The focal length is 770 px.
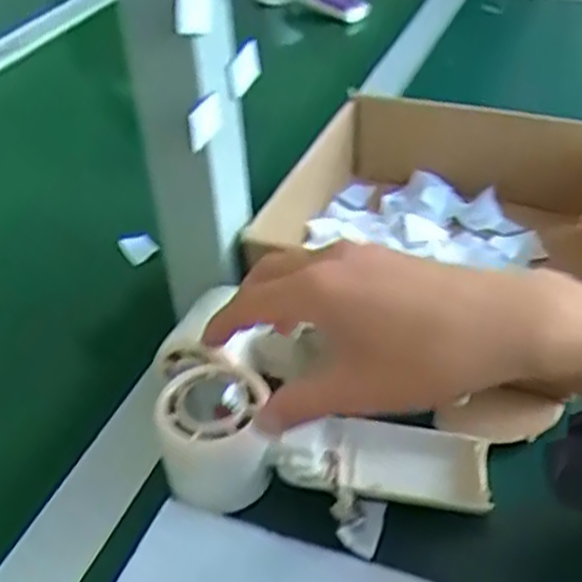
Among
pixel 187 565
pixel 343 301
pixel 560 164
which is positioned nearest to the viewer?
pixel 343 301

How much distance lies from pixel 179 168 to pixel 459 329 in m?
0.192

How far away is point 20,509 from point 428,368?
74.8 centimetres

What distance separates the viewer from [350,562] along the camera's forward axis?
0.352m

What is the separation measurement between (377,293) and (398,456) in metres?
0.129

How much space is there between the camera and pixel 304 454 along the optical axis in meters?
0.380

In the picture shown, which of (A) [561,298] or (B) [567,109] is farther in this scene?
(B) [567,109]

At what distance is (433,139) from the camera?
0.603 metres

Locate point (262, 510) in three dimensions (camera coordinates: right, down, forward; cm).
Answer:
(-1.4, 10.9, 38.6)

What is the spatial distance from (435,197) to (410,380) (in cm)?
29.6

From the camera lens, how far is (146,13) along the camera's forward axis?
35.8 centimetres

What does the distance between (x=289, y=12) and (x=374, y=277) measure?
75.7 centimetres

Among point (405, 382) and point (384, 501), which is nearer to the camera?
point (405, 382)

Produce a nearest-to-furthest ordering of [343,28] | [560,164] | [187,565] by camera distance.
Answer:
[187,565], [560,164], [343,28]

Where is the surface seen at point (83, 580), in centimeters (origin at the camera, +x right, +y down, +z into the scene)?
(-9.6, 13.5, 36.3)

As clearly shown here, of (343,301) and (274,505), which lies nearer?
(343,301)

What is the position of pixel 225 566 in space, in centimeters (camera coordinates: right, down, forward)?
(-3.0, 12.6, 35.4)

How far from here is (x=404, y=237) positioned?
526 mm

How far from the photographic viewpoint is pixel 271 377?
0.432m

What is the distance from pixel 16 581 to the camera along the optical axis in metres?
0.366

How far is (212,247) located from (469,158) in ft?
0.881

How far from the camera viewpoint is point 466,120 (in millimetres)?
564

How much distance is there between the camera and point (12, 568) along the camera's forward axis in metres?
0.371
